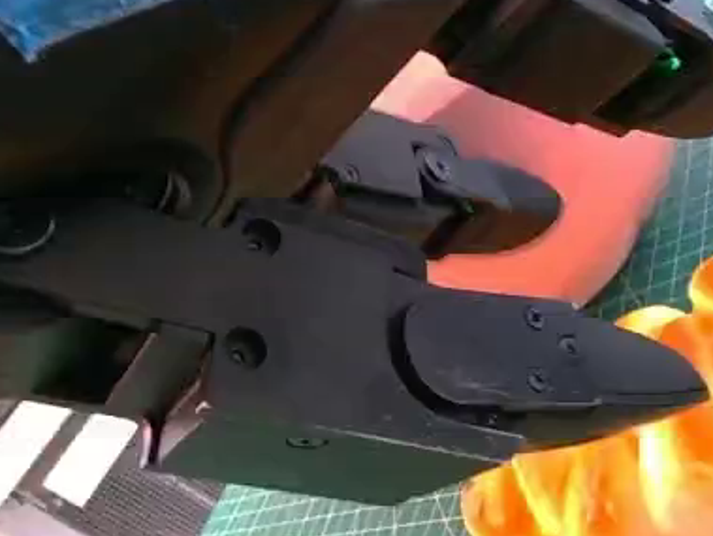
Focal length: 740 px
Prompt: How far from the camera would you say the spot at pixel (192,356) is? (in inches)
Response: 2.8 in

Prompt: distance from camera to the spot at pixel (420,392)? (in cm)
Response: 7.8 cm

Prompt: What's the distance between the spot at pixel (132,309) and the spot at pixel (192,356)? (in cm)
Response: 0.8 cm

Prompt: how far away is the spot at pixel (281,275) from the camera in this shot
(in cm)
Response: 7.7 cm

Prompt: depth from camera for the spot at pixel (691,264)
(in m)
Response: 0.232 m

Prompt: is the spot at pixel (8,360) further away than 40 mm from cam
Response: yes

